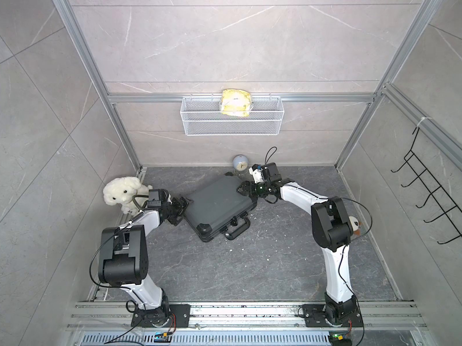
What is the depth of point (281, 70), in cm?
86.4
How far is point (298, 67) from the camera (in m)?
0.850
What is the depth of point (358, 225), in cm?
96.2
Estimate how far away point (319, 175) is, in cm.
119.8
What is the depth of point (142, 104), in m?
0.983
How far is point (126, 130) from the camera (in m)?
1.091
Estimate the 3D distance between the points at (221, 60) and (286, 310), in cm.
98.3
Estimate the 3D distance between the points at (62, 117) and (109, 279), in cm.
57.9
